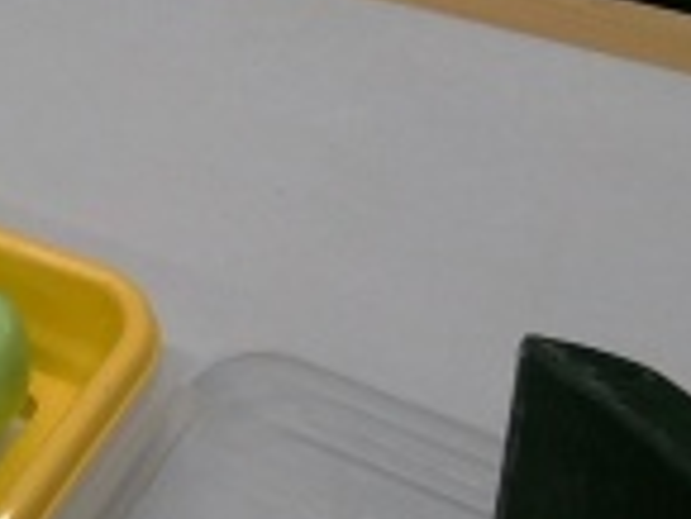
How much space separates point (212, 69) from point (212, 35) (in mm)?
20

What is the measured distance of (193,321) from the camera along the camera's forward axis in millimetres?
276

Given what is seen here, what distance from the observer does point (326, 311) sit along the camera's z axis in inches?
11.22

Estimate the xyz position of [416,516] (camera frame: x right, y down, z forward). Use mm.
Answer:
(16, 59, 240)

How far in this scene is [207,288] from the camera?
0.285 meters

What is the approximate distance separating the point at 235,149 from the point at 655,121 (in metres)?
0.136

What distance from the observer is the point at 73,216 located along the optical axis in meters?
0.300

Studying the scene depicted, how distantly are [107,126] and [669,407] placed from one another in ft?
0.880

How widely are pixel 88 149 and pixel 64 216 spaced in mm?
32

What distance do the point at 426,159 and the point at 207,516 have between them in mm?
149

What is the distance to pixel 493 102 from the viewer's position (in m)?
0.364

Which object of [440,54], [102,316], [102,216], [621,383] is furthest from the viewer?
[440,54]

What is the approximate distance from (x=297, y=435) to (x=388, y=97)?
147 mm

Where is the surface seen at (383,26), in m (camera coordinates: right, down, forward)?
(0.011, -0.082, 0.391)

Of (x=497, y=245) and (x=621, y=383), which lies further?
(x=497, y=245)

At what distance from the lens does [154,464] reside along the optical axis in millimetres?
239

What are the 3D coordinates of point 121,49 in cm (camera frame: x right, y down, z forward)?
(-7.9, -7.4, 36.4)

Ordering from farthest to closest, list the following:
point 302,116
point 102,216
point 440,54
1. point 440,54
2. point 302,116
3. point 102,216

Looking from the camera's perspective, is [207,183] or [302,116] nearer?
[207,183]

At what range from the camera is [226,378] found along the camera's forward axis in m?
0.260

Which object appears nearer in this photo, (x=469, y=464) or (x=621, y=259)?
(x=469, y=464)

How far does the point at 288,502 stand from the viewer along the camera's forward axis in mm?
237

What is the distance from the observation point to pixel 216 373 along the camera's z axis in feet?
0.858
